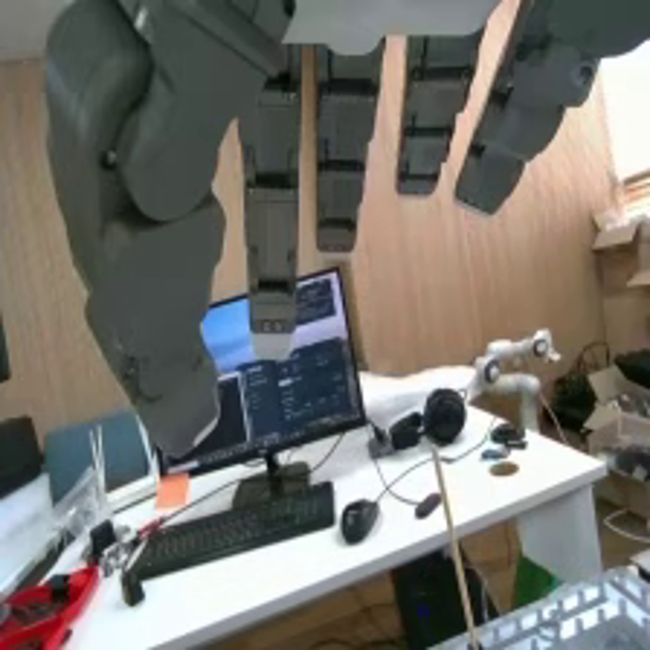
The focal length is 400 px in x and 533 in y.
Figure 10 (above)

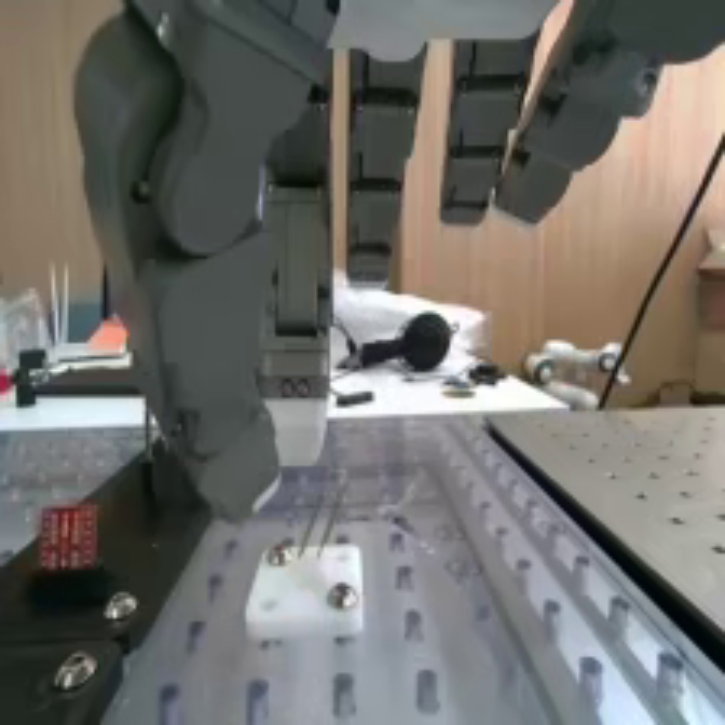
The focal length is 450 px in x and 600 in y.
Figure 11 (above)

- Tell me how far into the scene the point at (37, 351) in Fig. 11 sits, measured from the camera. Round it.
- 3 feet
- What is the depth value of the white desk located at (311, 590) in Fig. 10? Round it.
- 2 feet
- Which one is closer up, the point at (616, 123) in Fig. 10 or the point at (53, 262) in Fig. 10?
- the point at (53, 262) in Fig. 10
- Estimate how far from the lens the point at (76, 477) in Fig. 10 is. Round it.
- 8 feet
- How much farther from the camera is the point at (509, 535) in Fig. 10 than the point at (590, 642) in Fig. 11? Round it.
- 6 feet
